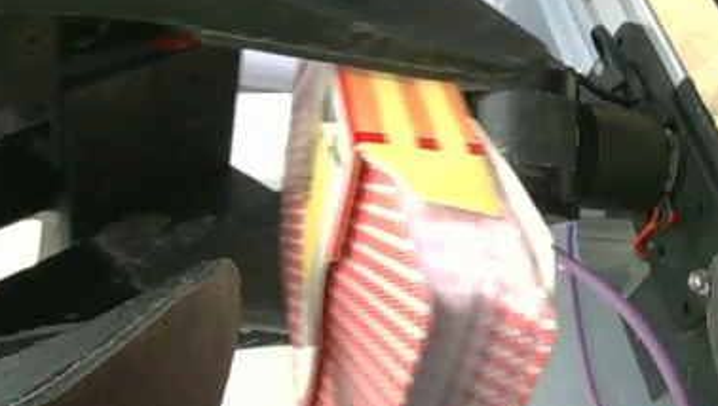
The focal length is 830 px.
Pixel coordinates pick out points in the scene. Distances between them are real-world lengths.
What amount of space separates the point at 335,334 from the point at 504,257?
4.5 cm

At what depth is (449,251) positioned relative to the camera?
10.8 centimetres

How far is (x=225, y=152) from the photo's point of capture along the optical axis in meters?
0.22

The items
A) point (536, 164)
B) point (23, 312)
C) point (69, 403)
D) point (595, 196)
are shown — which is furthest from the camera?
point (595, 196)

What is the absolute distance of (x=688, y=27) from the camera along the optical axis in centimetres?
47.4

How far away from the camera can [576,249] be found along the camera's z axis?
1.799 feet

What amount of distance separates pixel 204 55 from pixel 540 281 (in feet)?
0.39

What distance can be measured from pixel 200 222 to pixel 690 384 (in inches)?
13.31

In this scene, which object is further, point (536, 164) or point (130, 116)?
point (536, 164)

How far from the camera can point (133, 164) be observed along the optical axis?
20.0 cm

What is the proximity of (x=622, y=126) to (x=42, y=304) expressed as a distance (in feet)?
1.13

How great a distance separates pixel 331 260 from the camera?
143 millimetres

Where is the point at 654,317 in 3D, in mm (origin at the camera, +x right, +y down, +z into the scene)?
(177, 69, 479)

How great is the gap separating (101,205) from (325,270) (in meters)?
0.07

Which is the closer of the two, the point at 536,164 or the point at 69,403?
the point at 69,403

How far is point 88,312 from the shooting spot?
0.590ft

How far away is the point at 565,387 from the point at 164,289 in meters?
0.48

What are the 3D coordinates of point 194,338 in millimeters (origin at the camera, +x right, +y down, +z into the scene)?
(-24, 20, 130)

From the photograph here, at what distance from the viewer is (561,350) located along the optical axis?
22.47 inches

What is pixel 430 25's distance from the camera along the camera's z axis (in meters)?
0.15

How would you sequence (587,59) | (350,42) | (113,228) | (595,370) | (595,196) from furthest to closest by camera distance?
(587,59) > (595,370) > (595,196) > (113,228) > (350,42)

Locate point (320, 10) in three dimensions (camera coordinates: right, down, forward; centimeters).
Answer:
(-0.6, -3.2, 14.0)
